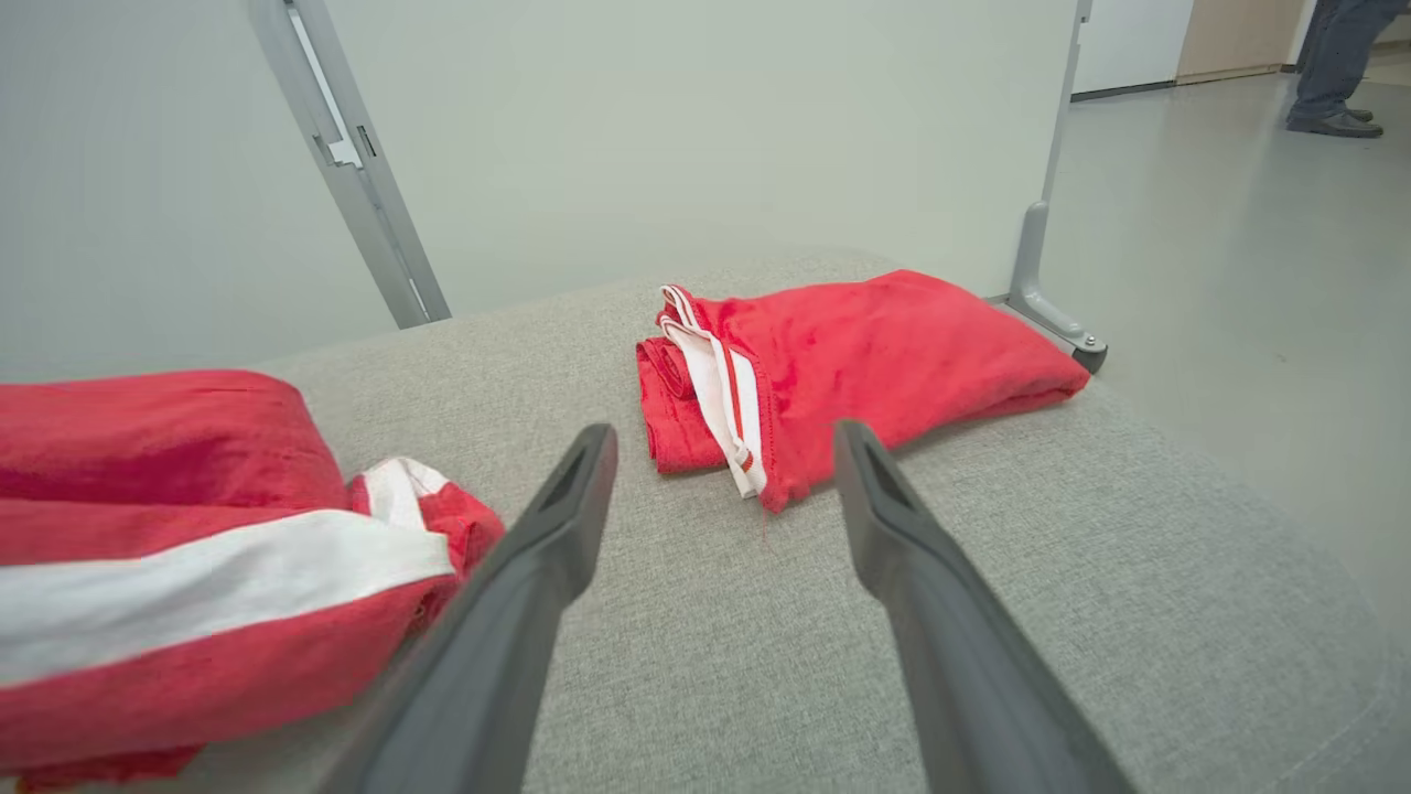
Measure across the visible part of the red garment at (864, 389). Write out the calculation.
Actual span ≈ 23.1 cm
Opposite edges: (642, 404), (1088, 374)
Span in the image = sqrt((1088 - 642)^2 + (404 - 374)^2) = 447 px
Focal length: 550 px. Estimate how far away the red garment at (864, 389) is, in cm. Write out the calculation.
Distance = focal length * actual span / span in the image = 550 * 23.1 / 447 = 28.4 cm
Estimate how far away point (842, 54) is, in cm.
72.6
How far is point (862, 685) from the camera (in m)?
0.179
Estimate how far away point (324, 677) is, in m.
0.167
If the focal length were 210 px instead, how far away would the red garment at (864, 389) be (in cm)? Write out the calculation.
Distance = focal length * actual span / span in the image = 210 * 23.1 / 447 = 10.9 cm
